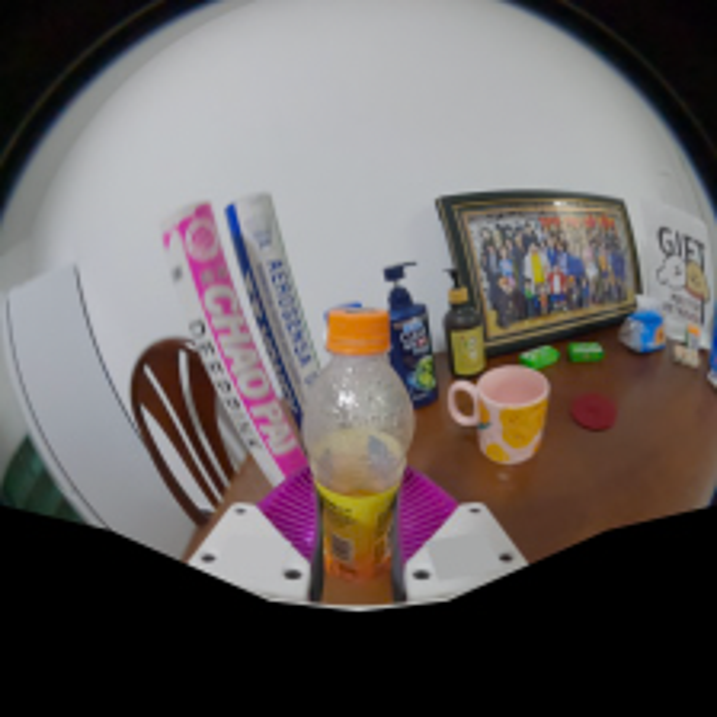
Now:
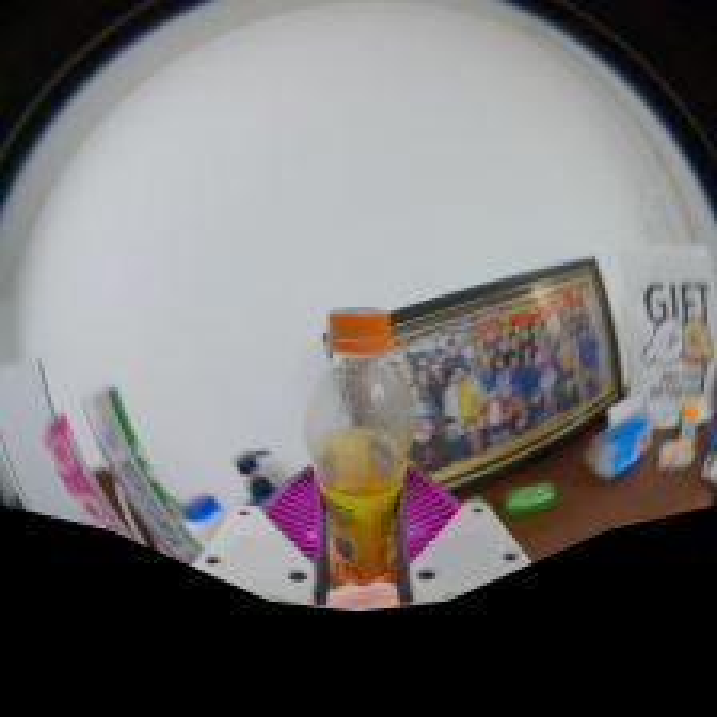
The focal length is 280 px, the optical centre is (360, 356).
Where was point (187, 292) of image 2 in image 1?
[302, 158]
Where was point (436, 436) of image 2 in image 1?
[517, 292]
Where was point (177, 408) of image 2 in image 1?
hidden
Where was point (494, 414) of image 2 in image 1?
[556, 284]
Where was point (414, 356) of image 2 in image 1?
[502, 228]
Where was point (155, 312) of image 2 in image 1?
[261, 174]
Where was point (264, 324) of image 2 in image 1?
[380, 188]
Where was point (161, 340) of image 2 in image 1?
hidden
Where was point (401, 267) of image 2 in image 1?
[491, 166]
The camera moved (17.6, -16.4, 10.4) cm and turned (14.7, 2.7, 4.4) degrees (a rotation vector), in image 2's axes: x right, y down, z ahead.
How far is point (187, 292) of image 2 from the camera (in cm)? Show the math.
Match in image 1: (302, 158)
Lens distortion: too large to triangulate
Depth ≈ 49.7 cm
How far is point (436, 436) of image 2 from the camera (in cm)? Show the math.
Match in image 1: (517, 292)
Lens distortion: too large to triangulate
Depth ≈ 46.1 cm
